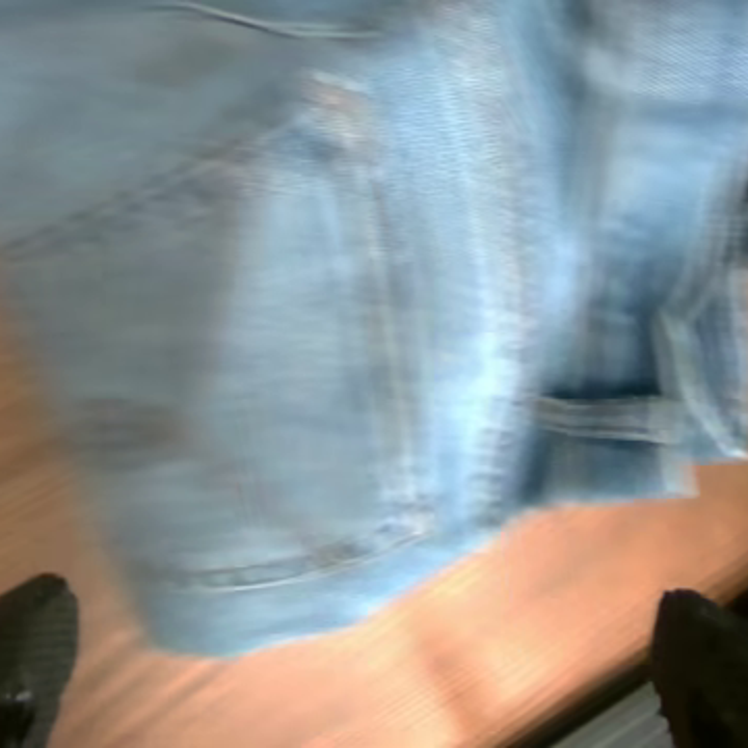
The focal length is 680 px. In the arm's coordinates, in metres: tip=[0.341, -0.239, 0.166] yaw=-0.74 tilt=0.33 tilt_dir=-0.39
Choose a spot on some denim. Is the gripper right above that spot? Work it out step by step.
Denim: pixel (181, 144)
Going straight down, the gripper lands at: (227, 314)
Error right in the image ~ -0.012 m
Error up in the image ~ 0.059 m
Image right, in the arm's axes = (cos(yaw), sin(yaw)) = (cos(-0.74), sin(-0.74)) = (0.738, -0.674)
Image up, in the arm's axes = (-sin(yaw), cos(yaw)) = (0.674, 0.738)
Move = error right * image right + error up * image up = -0.012 * (0.738, -0.674) + 0.059 * (0.674, 0.738) = (0.031, 0.052) m
Goal = tip + move = (0.341, -0.239) + (0.031, 0.052) = (0.372, -0.187) m
Length of the move = sqrt(0.031**2 + 0.052**2) = 0.061 m
Lined up (within 0.02 m)? 0.061 >= 0.02, so no
